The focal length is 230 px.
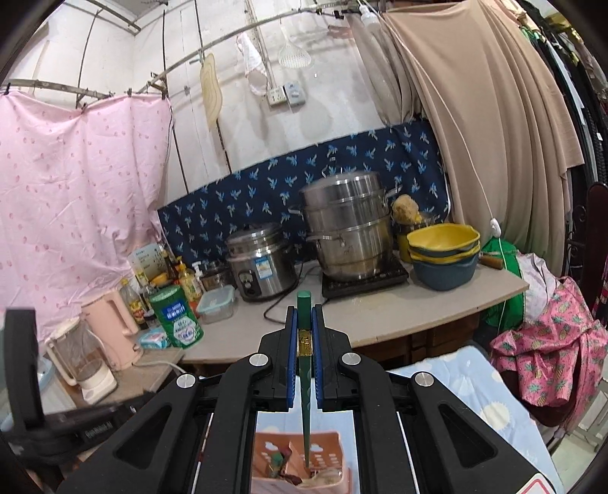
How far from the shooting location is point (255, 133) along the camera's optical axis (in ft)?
3.484

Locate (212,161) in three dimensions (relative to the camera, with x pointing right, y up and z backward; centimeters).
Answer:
(-49.8, 50.0, -111.7)

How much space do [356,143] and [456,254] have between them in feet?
2.150

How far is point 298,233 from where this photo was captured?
1092 millimetres

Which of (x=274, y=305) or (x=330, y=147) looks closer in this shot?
(x=274, y=305)

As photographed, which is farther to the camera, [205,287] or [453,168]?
[205,287]

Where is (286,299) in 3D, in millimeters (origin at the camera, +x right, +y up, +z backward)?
(-71, -161, -860)

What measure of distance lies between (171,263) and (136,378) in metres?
0.659

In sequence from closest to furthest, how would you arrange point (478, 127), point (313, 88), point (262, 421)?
point (262, 421), point (478, 127), point (313, 88)

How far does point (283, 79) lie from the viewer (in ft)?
3.167

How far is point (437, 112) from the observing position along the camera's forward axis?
0.729m

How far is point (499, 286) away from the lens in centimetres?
51.0

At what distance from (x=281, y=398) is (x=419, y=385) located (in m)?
0.044

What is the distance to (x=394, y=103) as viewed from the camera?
0.879 metres

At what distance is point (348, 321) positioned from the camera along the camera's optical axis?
621 mm

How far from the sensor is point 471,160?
2.291ft

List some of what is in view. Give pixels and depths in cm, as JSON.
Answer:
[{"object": "holder", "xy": [330, 450], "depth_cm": 20.5}, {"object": "green chopstick", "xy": [304, 300], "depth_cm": 11.1}]

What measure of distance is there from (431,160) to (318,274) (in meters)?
0.709
